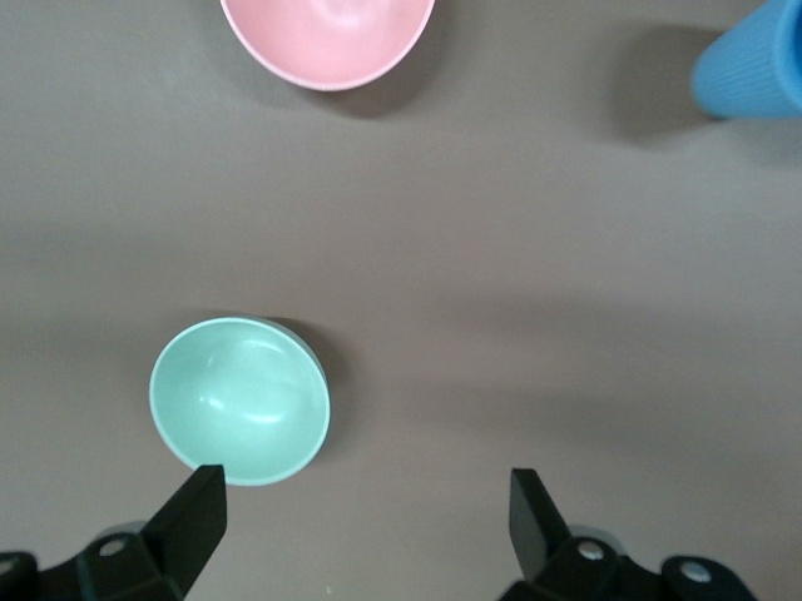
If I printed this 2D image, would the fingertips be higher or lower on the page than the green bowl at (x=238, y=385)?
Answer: lower
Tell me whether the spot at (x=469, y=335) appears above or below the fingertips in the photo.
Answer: above
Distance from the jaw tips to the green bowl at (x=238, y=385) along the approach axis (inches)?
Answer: 9.6
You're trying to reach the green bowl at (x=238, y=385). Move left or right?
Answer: left
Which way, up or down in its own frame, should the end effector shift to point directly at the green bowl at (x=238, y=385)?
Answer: down
